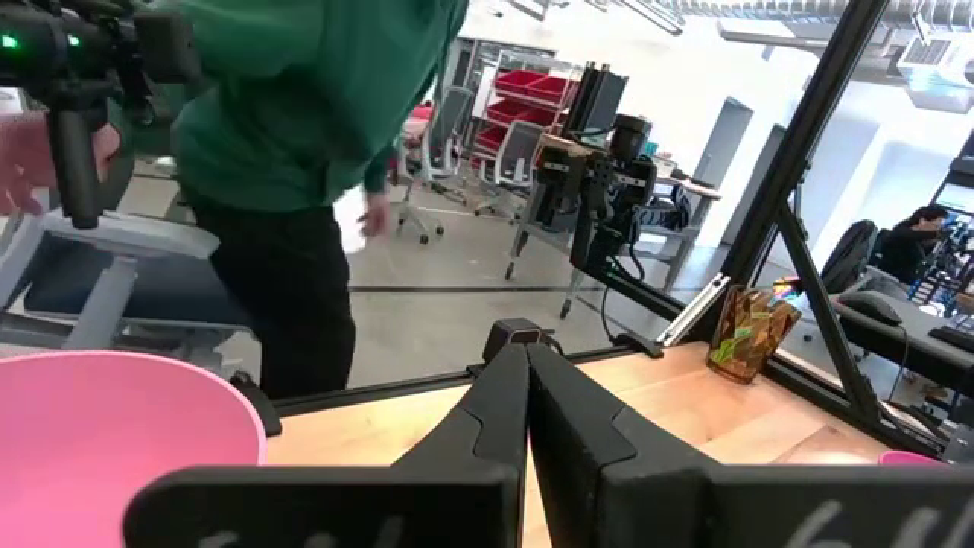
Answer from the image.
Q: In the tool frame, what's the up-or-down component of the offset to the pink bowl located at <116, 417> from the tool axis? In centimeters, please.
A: down: 9.6
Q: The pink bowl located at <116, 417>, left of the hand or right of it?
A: left
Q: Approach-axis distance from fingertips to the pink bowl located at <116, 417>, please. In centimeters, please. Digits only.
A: 10.9
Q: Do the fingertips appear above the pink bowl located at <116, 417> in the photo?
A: yes
